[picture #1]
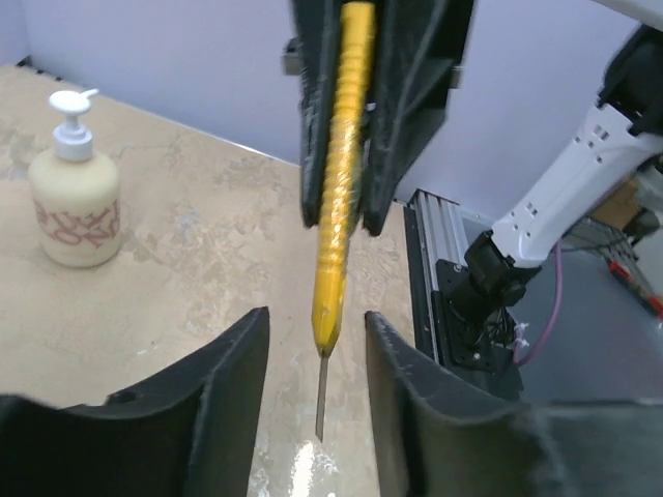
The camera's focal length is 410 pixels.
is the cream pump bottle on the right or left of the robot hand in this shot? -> left
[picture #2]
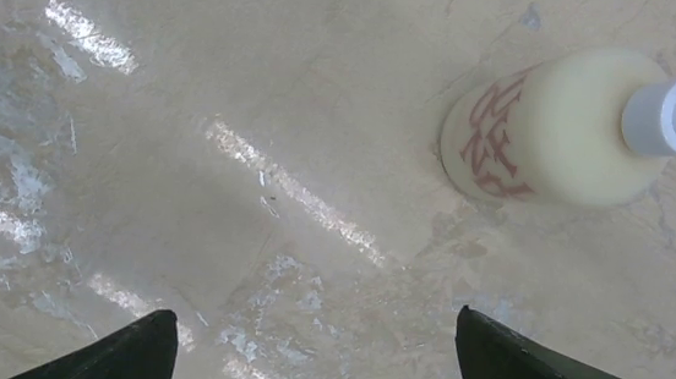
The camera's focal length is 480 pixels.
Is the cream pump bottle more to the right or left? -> right
